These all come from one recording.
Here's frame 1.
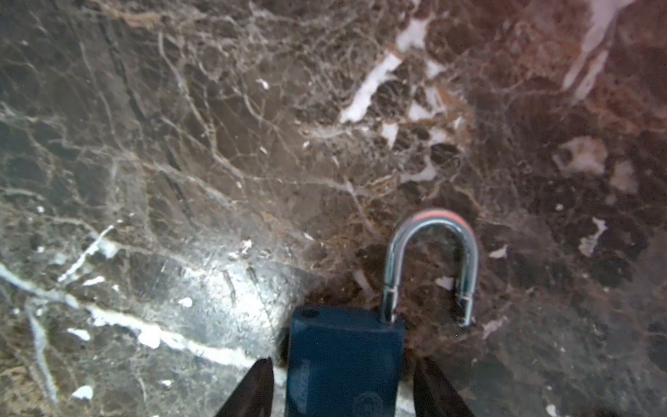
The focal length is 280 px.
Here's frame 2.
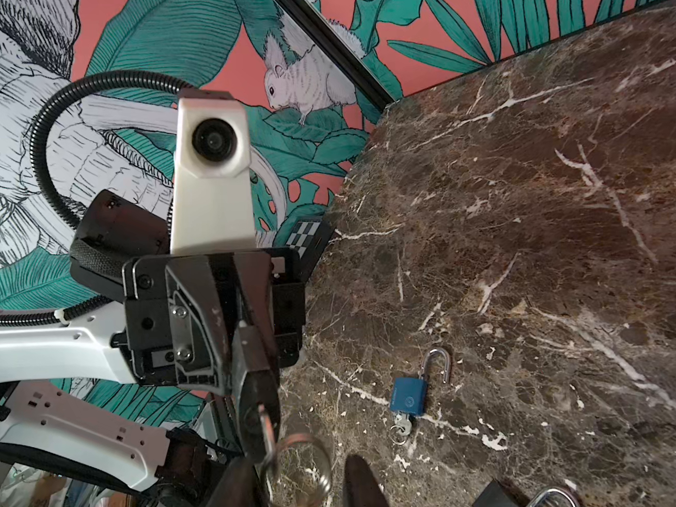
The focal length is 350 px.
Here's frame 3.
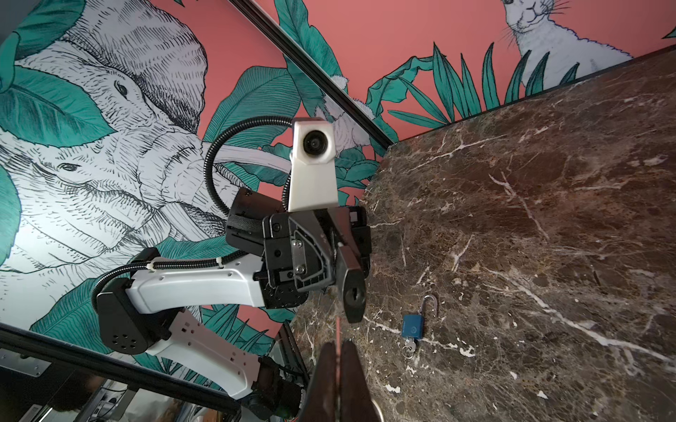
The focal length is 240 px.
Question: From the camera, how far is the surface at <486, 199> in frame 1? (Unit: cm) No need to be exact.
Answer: 9

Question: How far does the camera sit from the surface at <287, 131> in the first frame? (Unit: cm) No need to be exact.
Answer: 10

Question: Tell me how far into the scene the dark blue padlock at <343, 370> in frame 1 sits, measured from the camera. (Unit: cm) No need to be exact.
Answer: 9

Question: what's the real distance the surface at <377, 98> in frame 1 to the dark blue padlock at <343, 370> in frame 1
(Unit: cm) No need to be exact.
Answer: 8

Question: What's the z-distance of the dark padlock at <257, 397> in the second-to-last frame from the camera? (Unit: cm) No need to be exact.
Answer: 10

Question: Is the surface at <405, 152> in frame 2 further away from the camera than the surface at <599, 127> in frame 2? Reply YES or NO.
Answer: YES

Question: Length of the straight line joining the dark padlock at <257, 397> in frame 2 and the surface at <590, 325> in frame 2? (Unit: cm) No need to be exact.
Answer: 30

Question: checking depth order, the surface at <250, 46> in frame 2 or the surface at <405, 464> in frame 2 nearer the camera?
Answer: surface at <405, 464> in frame 2

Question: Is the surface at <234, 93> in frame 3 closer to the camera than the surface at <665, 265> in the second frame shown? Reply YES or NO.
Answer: NO

